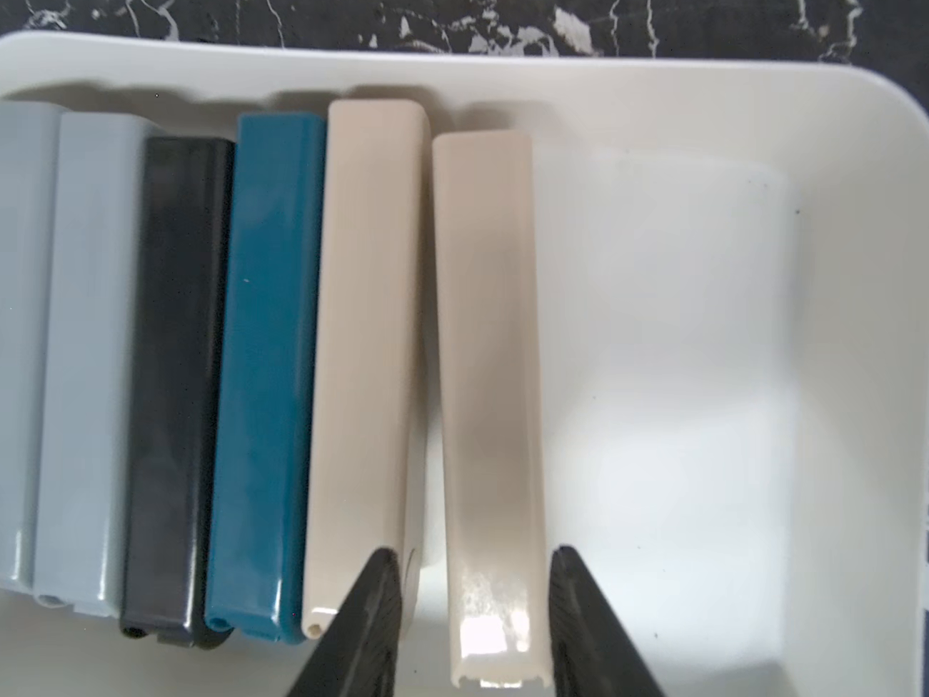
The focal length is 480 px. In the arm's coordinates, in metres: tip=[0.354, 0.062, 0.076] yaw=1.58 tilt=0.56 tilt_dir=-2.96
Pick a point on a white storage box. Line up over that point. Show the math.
White storage box: at (742, 189)
Where the gripper would land: (493, 521)
Offset right in the picture ≈ 0.077 m
Offset up in the picture ≈ 0.088 m
Picture right, in the arm's axes = (cos(yaw), sin(yaw)) = (cos(1.58), sin(1.58)) = (-0.009, 1.000)
Picture up, in the arm's axes = (-sin(yaw), cos(yaw)) = (-1.000, -0.009)
Move = offset right × picture right + offset up × picture up = 0.077 × (-0.009, 1.000) + 0.088 × (-1.000, -0.009) = (-0.089, 0.076) m
Goal = tip + move = (0.354, 0.062) + (-0.089, 0.076) = (0.265, 0.138) m
Length of the move = √((-0.089)² + 0.076²) = 0.117 m
Lined up to begin with (within 0.02 m)? 0.117 ≥ 0.02, so no
